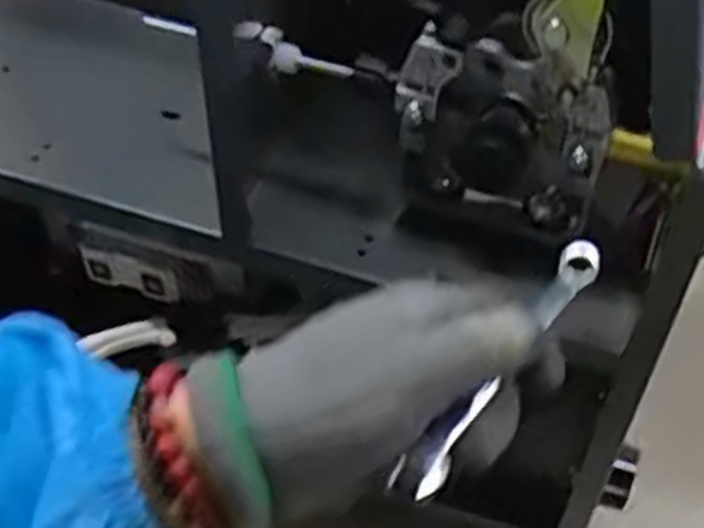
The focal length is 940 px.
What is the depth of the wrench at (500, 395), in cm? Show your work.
Opposite edges: (600, 252), (406, 498)
Real span across the line of sight ≈ 11.9 cm
Apparent span = sqrt((600 - 406)^2 + (498 - 252)^2) = 313 px
Depth = focal length * real span / apparent span = 940 * 11.9 / 313 = 35.7 cm
